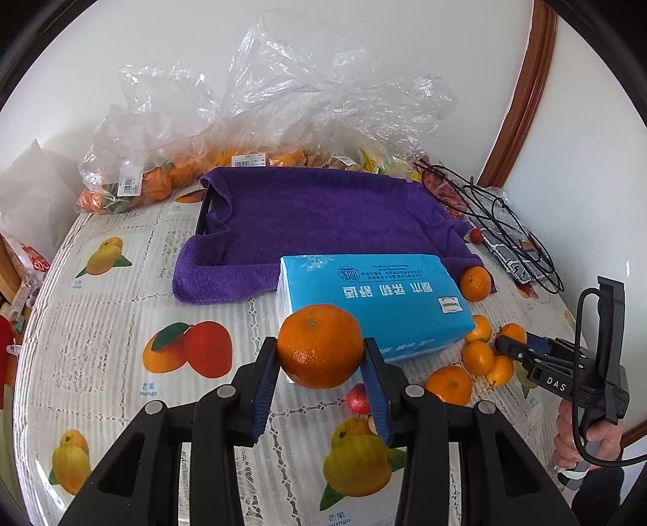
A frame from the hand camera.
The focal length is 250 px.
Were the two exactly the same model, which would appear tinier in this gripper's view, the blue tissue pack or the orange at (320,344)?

the blue tissue pack

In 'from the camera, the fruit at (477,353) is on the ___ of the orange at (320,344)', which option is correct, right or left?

right

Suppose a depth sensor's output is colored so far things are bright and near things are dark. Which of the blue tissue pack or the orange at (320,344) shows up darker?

the orange

